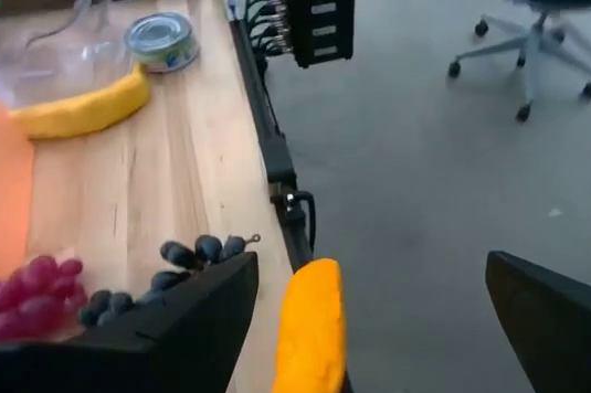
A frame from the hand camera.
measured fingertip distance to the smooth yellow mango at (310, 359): 153 mm
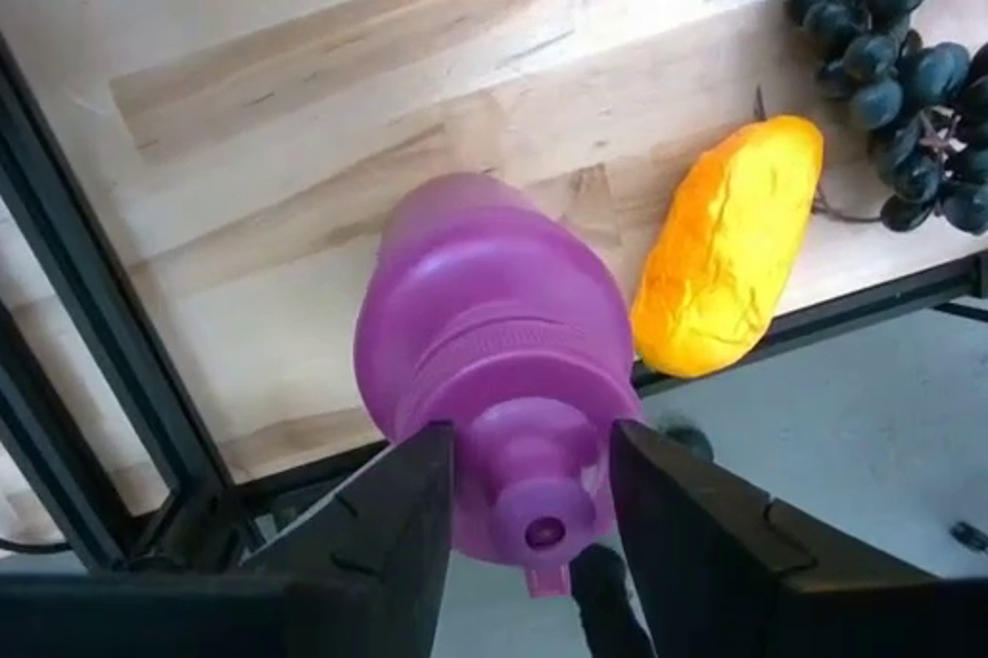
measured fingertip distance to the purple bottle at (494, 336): 21 mm
